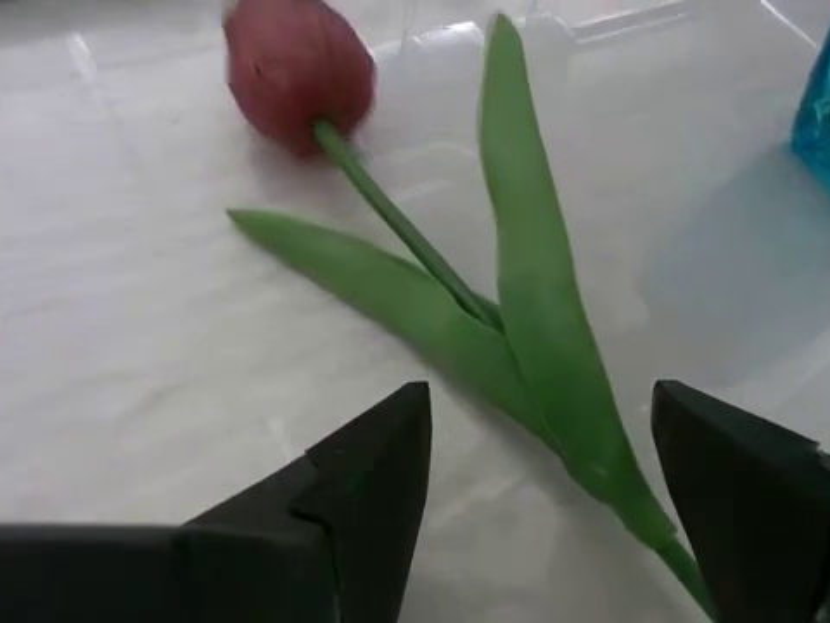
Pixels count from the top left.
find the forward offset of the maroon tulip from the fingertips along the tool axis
Estimated 1.7in.
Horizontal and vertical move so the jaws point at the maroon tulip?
2.1in left and 2.5in up, roughly.
